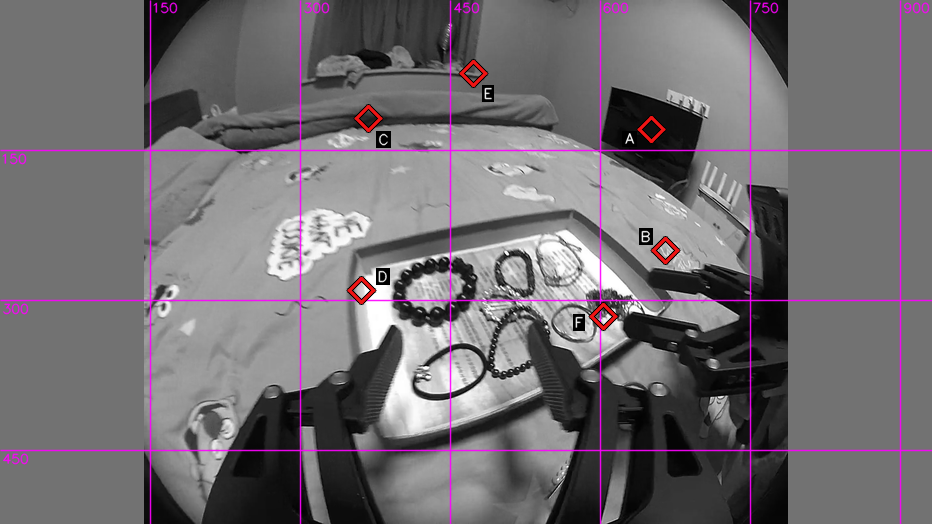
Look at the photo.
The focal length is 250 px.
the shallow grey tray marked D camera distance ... 9.0 inches.
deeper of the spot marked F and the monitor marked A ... The monitor marked A.
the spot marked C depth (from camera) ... 33.6 inches.
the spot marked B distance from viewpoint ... 13.2 inches.
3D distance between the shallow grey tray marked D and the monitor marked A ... 67.7 inches.
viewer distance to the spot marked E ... 69.7 inches.
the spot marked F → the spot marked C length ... 42.4 inches.
